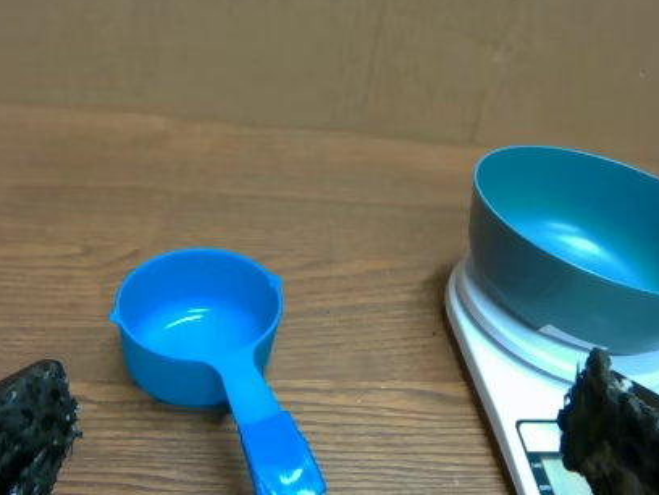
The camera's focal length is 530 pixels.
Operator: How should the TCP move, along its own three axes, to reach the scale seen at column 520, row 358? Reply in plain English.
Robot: The fingertips will meet the scale seen at column 520, row 358 after a gripper-frame move of 11.3 centimeters to the right, 14.6 centimeters down and 16.9 centimeters forward.
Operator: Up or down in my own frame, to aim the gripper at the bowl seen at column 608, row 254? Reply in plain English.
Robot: For pointing at the bowl seen at column 608, row 254, the required vertical shift in the gripper's frame is down.
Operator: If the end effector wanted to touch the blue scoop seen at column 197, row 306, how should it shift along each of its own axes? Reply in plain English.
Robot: You'd move 8.2 centimeters to the left, 12.7 centimeters down and 19.2 centimeters forward.
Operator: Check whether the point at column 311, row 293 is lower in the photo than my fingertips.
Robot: No.
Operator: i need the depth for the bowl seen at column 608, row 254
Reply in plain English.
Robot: Roughly 38.7 centimeters.
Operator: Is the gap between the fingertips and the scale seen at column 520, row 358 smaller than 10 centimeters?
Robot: no
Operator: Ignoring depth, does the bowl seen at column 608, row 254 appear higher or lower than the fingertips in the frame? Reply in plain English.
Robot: In the frame, the bowl seen at column 608, row 254 appears higher than the fingertips.
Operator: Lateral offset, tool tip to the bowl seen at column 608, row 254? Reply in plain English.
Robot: From here, 20.6 centimeters to the right.
